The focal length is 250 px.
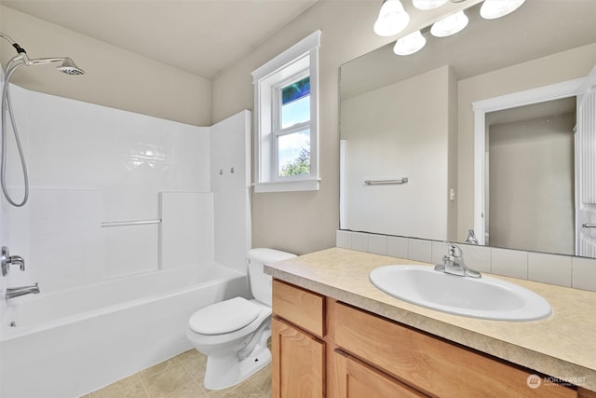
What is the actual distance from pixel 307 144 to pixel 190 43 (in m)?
1.43

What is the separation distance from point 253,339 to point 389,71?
1872 mm

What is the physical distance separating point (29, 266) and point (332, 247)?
2.21 meters

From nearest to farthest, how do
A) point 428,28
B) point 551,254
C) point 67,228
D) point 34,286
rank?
1. point 551,254
2. point 428,28
3. point 34,286
4. point 67,228

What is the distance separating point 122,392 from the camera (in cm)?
148

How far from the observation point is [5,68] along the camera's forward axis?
1.76 meters

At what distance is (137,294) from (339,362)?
2.15 m

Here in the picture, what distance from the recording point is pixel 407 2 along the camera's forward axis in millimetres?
1266

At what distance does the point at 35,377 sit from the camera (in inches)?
52.1

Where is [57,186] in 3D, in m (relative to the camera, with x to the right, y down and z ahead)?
(-1.90, -0.10, 1.95)

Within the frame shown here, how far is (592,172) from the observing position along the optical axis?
83 centimetres

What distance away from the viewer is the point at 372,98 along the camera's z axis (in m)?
1.40

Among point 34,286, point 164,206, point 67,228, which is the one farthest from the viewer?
point 164,206

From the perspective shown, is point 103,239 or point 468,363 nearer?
point 468,363

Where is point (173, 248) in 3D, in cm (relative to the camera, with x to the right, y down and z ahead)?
(-126, 50, 251)

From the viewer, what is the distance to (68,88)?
2.03 m

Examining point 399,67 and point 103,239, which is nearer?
point 399,67

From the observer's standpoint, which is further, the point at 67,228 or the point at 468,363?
the point at 67,228

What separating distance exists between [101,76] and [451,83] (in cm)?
271

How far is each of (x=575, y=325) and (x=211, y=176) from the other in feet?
9.14

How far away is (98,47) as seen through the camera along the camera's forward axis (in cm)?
215

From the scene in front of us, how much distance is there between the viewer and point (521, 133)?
3.13ft

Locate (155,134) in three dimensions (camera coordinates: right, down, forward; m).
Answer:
(-1.41, -0.64, 2.45)
